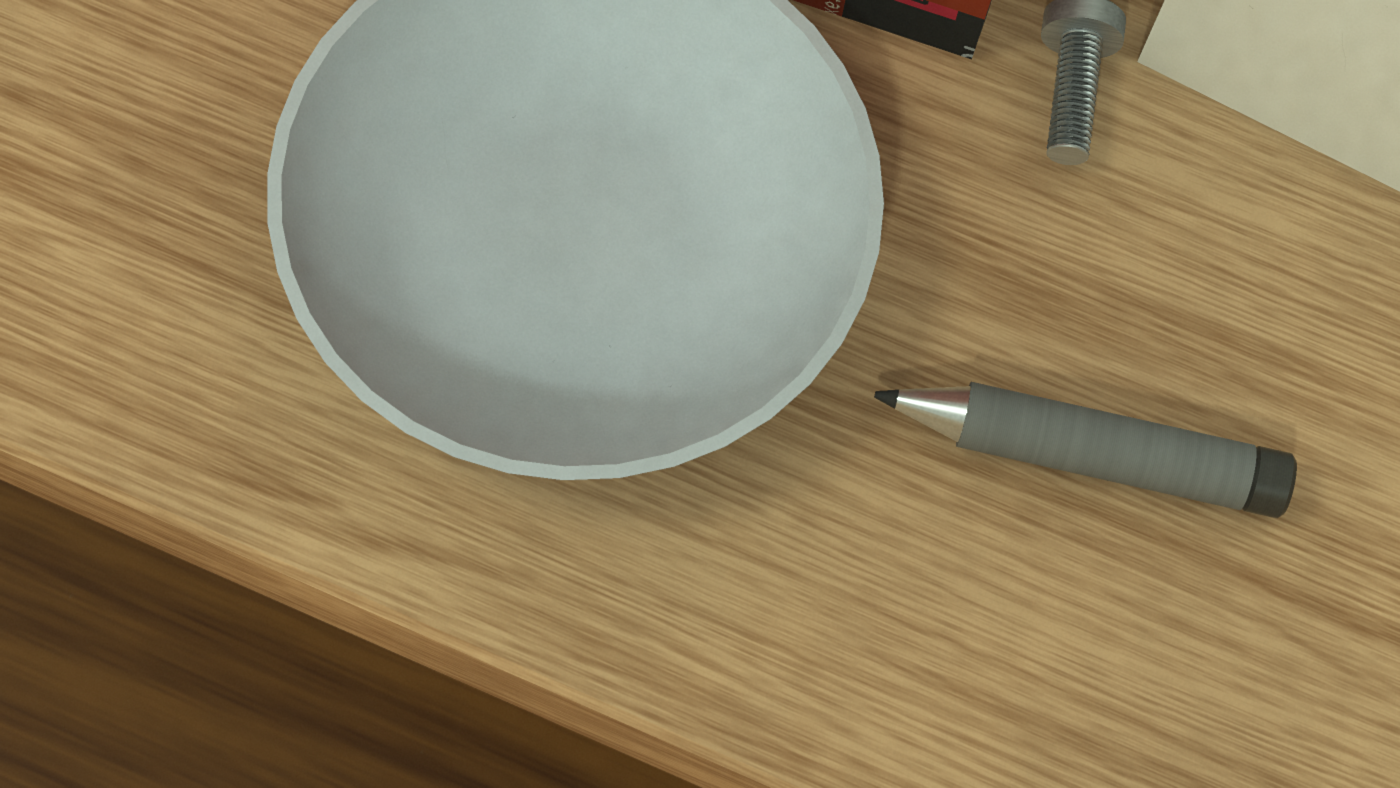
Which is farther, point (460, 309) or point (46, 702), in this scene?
point (46, 702)

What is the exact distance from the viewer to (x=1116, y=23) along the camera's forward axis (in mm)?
605

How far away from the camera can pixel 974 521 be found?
57.7 cm

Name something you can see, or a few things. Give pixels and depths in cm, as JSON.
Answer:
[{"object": "bowl", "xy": [575, 222], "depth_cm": 59.3}]

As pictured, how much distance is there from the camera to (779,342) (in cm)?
57.2

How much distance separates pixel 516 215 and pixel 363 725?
0.673m

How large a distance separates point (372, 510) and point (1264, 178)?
0.218 m

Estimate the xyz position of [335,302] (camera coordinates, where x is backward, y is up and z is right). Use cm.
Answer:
(-56.5, 2.0, -7.8)

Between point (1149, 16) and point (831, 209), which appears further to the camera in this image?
point (1149, 16)

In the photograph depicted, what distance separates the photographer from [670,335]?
0.585 metres

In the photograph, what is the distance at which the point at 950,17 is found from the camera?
1.980ft

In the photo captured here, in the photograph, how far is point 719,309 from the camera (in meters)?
0.587

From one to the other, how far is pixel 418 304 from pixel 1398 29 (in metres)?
0.218

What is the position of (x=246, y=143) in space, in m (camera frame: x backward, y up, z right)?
(-0.600, 0.057, -0.103)

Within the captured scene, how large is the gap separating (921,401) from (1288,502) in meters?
0.082

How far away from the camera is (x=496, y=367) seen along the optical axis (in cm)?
58.0

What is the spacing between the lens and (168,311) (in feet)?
1.917

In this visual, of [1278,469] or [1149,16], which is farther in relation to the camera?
[1149,16]
